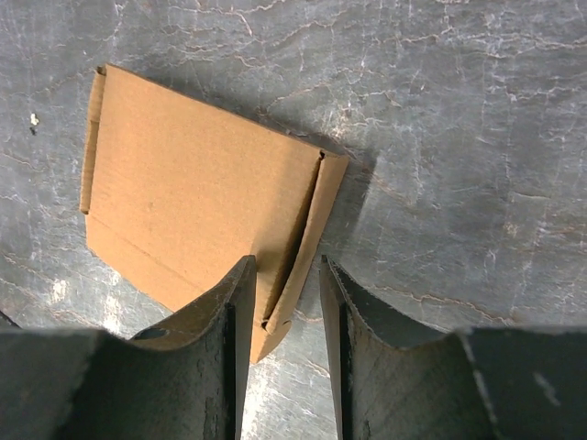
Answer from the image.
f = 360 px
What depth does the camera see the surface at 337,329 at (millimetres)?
Around 103 millimetres.
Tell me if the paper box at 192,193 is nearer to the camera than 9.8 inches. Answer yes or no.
yes
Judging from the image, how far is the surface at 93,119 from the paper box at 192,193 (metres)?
approx 0.074 metres
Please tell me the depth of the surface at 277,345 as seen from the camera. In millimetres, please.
That's 175 millimetres.
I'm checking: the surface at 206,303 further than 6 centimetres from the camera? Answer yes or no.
yes
